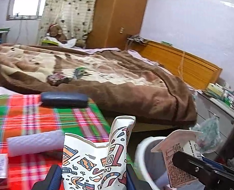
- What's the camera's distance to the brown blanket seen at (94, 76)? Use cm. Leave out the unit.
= 101
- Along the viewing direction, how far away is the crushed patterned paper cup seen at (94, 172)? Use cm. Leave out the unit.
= 11
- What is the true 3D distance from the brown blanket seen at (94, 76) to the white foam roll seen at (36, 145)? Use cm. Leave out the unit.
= 81
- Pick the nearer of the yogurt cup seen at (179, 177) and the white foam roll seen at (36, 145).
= yogurt cup
